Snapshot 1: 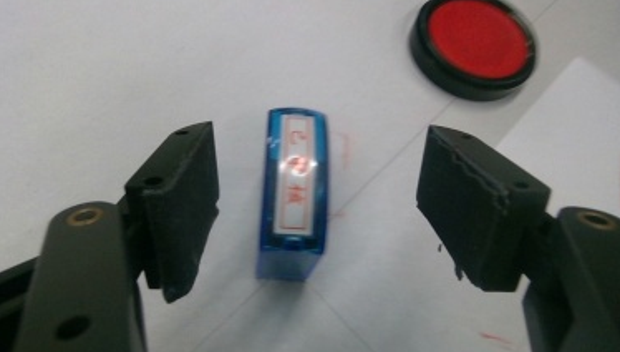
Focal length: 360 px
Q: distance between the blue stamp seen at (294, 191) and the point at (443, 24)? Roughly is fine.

6 inches.

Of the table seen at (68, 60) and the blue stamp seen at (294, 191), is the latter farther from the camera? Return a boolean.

False

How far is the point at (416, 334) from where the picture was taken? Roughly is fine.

6 inches.

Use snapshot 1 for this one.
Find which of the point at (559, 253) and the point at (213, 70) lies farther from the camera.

The point at (213, 70).

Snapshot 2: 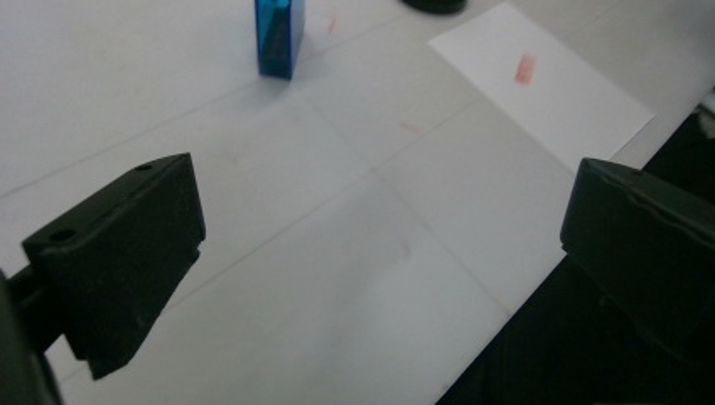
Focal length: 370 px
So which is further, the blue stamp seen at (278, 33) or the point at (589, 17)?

The point at (589, 17).

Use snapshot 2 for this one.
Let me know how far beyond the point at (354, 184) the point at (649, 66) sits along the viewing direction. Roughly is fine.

4 inches.

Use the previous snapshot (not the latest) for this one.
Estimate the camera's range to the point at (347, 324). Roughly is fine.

6 inches.

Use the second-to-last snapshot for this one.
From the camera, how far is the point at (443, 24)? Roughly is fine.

8 inches.

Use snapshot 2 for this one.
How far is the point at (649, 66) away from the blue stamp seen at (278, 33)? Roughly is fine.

12 inches.

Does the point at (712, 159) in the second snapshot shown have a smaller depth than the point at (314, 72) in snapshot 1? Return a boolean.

False

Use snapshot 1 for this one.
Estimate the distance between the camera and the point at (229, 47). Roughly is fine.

7 inches.

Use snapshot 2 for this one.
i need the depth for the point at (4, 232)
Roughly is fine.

6 inches.

